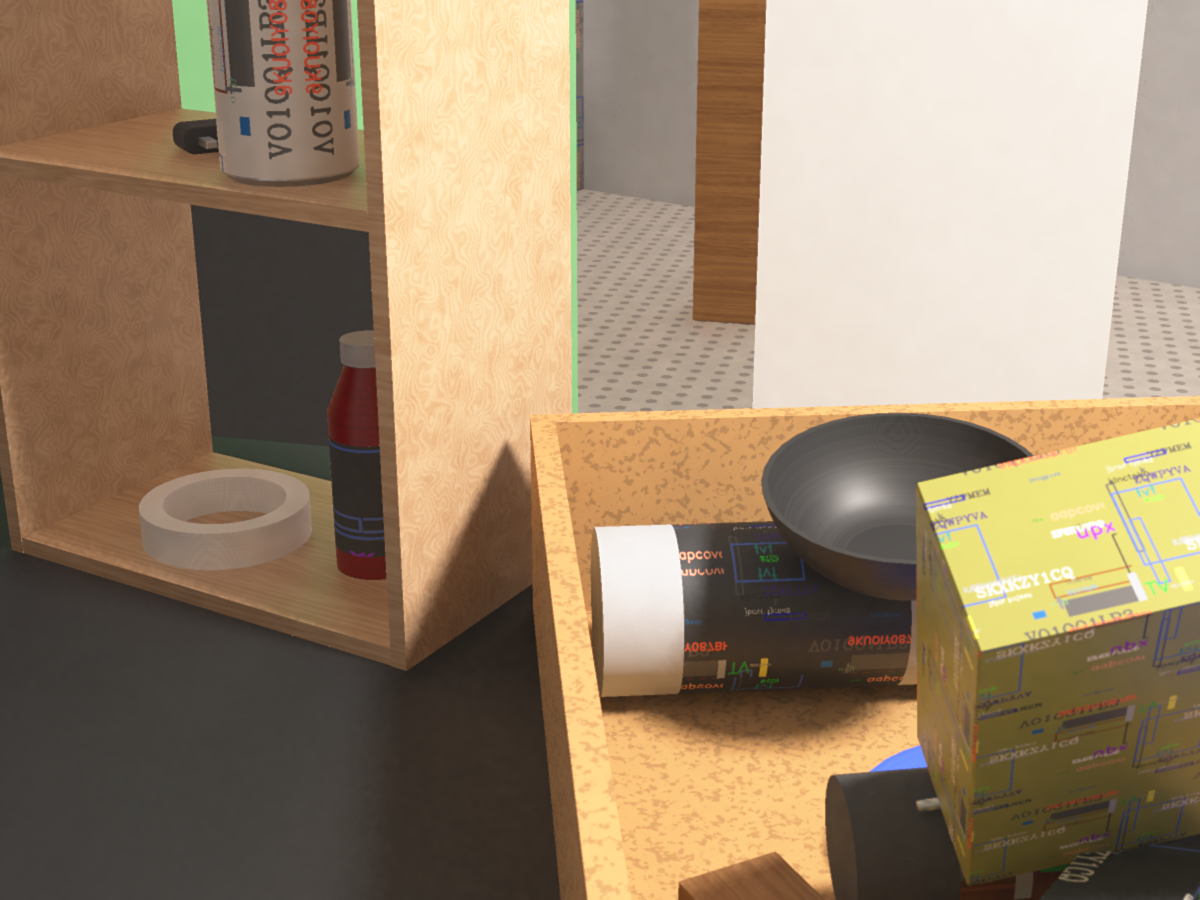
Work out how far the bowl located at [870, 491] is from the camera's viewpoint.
0.868 metres

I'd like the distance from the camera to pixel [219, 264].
2.166 metres

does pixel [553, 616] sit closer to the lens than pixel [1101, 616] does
No

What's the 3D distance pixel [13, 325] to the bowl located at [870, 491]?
0.524 metres

